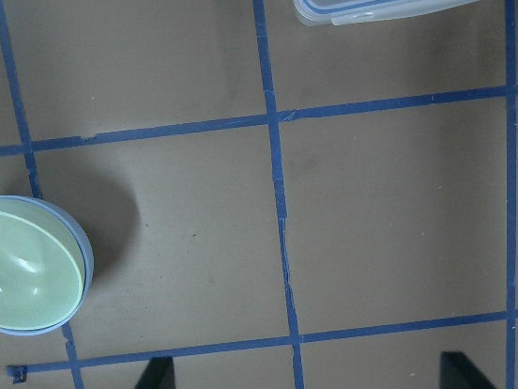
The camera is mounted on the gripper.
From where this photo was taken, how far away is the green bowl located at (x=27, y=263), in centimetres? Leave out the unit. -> 43.2
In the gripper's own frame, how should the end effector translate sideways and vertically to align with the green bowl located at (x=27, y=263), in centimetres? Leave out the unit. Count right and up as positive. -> (-25.5, -2.9)
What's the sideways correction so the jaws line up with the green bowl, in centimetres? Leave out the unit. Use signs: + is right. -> -25.5
